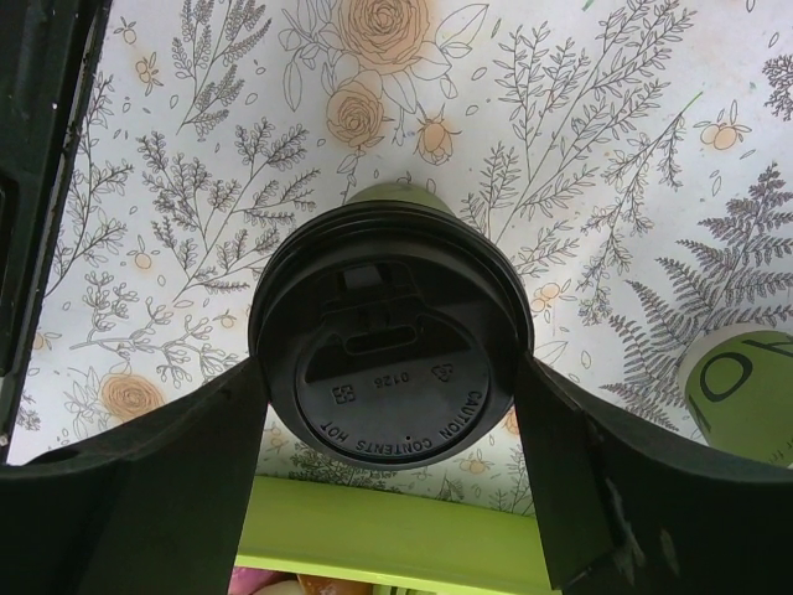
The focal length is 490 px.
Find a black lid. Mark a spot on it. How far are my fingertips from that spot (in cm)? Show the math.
Where the fingertips would meet: at (392, 365), depth ~ 14.9 cm
Black lid: at (392, 321), depth ~ 13.4 cm
Ahead = object depth - fingertip depth = 13.4 - 14.9 = -1.5 cm
Right of the fingertips ~ 0.0 cm
Down from the fingertips ~ -1.4 cm
Total distance = sqrt(ahead**2 + right**2 + down**2) = sqrt((-1.5)**2 + 0.0**2 + (-1.4)**2) = 2.1 cm
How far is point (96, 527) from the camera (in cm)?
6.3
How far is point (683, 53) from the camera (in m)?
0.209
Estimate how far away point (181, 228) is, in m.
0.253
